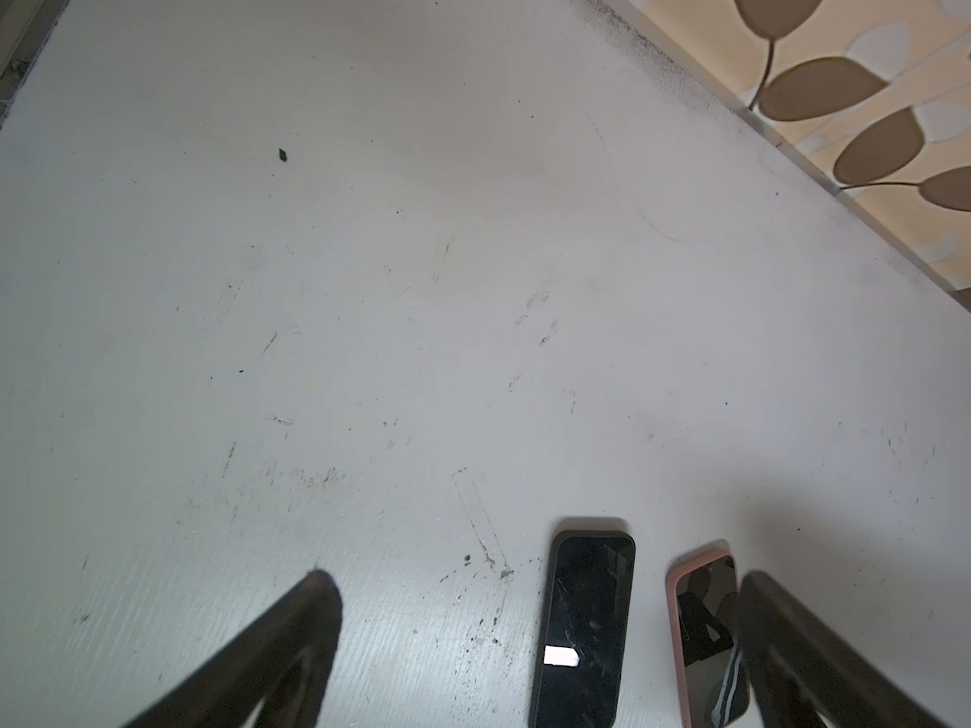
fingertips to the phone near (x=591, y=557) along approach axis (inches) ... 6.5
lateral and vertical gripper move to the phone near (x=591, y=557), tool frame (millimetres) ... right: 44, down: 187
